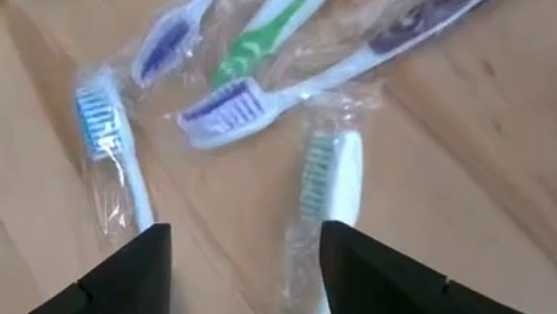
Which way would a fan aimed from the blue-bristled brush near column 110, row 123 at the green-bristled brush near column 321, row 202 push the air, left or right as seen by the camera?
Right
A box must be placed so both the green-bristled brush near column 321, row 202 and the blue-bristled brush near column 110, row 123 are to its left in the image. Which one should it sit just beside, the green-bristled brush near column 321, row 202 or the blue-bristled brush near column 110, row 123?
The green-bristled brush
